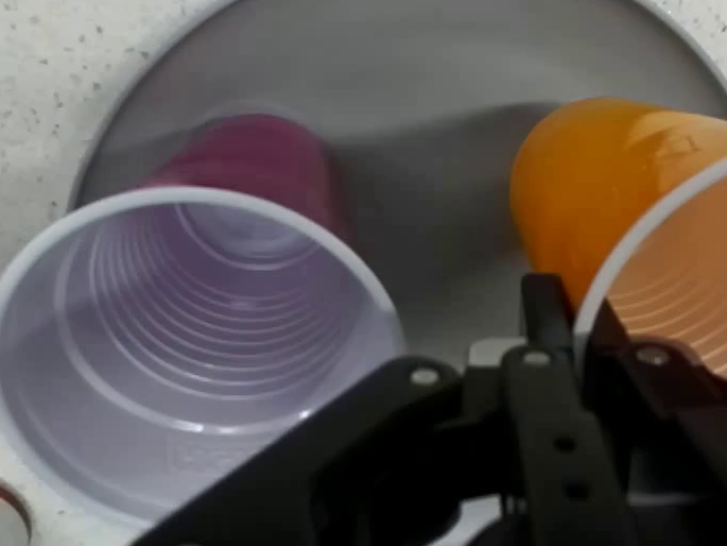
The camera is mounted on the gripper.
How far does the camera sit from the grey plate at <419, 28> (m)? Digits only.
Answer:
0.26
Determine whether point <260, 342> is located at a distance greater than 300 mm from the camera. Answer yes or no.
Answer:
No
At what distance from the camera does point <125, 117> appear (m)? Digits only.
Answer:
0.27
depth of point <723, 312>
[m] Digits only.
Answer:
0.21
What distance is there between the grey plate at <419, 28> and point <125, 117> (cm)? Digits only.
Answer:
10
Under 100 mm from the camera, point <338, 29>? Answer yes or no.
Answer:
No
